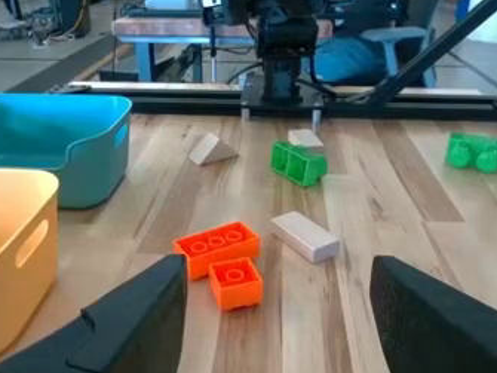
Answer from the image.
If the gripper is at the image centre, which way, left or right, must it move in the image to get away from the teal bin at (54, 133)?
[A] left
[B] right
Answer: B
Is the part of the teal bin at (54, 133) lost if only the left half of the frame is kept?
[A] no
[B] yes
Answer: A
